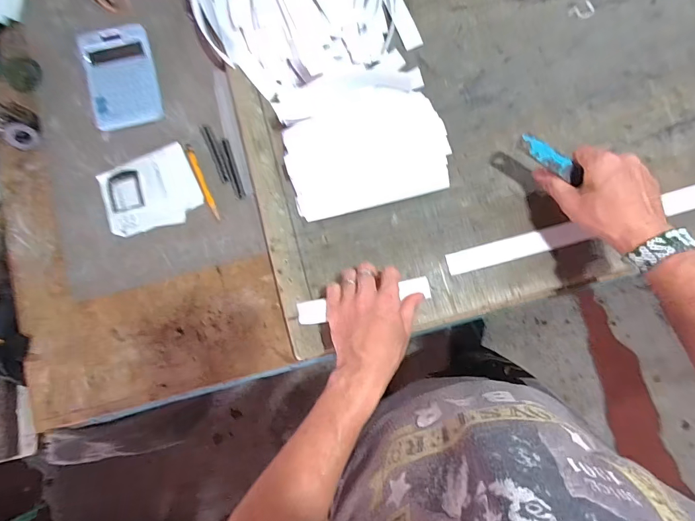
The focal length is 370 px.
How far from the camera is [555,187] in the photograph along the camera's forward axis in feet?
1.395

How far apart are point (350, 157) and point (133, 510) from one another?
1590mm

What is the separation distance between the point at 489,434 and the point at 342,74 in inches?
17.85

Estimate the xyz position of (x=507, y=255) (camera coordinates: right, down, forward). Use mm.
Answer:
(204, -6, 477)

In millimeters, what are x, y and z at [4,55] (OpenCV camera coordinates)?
(-517, -309, 562)

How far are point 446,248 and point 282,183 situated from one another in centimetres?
23.4

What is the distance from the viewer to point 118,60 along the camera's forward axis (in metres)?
0.533

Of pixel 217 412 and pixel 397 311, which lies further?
pixel 217 412

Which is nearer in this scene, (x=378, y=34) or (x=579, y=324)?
(x=378, y=34)

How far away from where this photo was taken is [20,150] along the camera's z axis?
0.543 m

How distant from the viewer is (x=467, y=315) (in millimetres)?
479

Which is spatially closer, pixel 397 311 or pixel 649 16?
pixel 397 311

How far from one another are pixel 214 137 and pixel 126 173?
0.449 ft

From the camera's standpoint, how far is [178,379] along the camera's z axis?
51.2cm

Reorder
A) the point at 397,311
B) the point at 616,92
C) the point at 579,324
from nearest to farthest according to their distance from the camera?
the point at 397,311 < the point at 616,92 < the point at 579,324

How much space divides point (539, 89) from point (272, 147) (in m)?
0.366

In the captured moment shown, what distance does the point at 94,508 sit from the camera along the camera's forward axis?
141.0cm

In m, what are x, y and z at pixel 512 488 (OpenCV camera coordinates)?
(0.092, 0.126, 0.207)

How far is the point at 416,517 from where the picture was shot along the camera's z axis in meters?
0.265

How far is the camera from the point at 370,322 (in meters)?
0.393

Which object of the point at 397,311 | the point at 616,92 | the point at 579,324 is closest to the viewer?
the point at 397,311

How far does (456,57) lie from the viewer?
1.673 feet

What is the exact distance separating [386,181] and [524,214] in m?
0.183
